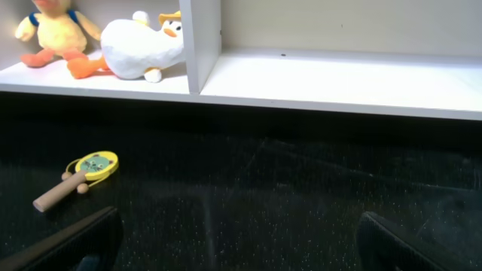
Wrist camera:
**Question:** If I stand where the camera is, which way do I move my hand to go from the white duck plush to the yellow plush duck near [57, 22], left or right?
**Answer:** Left

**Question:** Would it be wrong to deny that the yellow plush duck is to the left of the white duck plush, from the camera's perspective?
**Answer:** Yes

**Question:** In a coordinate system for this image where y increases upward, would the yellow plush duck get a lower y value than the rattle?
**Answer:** No

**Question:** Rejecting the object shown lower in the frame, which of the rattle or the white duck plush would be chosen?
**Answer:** The white duck plush

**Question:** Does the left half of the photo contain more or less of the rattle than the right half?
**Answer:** More

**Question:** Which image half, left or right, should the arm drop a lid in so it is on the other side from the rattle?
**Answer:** Right

